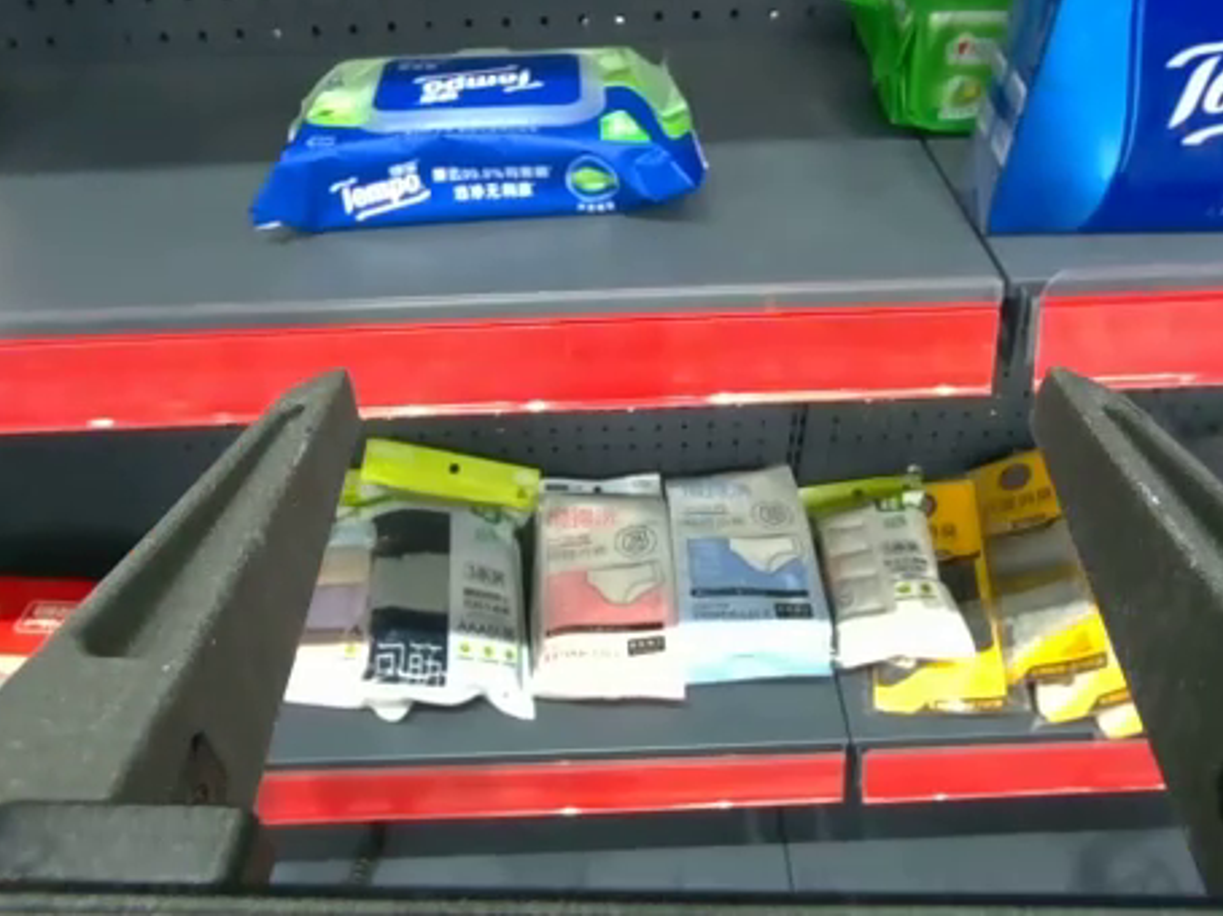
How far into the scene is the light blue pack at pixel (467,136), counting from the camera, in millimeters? 388 mm from the camera.
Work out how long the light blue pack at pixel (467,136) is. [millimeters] Maybe 181 mm.
